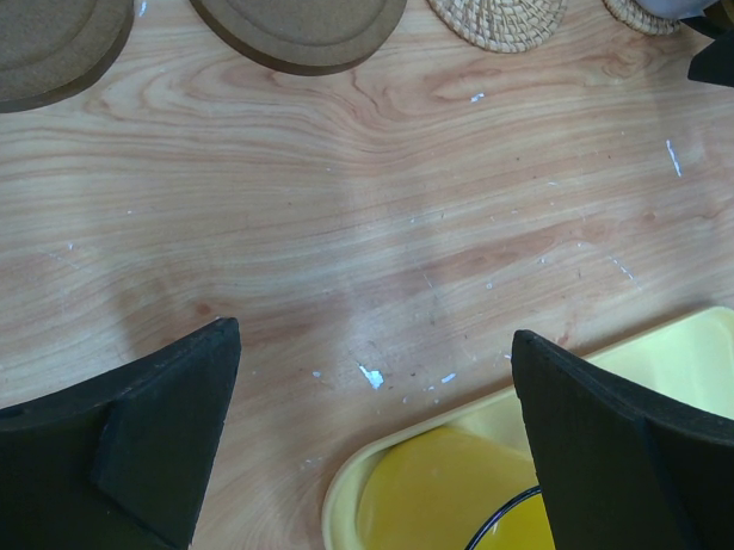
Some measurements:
Comparing the spot at pixel [269, 543] with the spot at pixel [598, 328], the object at greater depth is the spot at pixel [598, 328].
The spot at pixel [97, 226] and the spot at pixel [600, 399] sit about 187 mm from each other.
Looking at the spot at pixel [117, 513] and the spot at pixel [431, 322], what sits nearer the lens is the spot at pixel [117, 513].
Seen from the camera, the spot at pixel [600, 399] lies at a depth of 88 mm.
